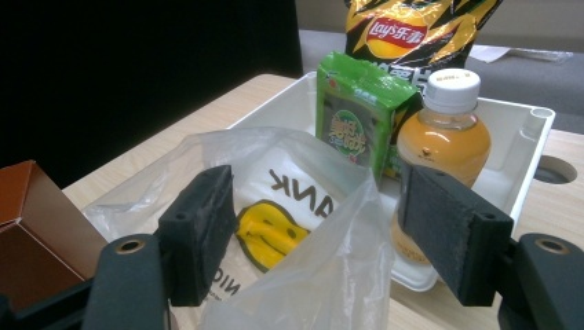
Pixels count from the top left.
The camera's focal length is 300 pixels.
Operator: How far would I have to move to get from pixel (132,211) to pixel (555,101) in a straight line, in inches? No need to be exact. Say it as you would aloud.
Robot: Seventy-five inches.
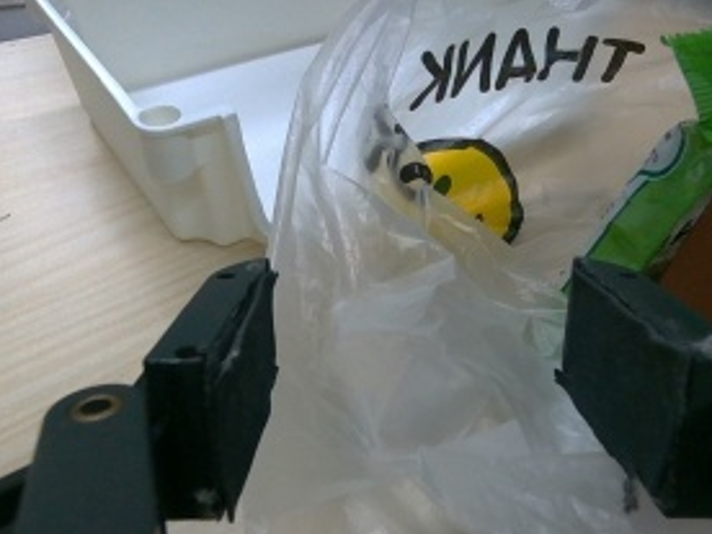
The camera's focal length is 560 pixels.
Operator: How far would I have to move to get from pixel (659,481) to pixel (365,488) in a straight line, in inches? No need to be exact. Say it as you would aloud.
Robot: Five inches.
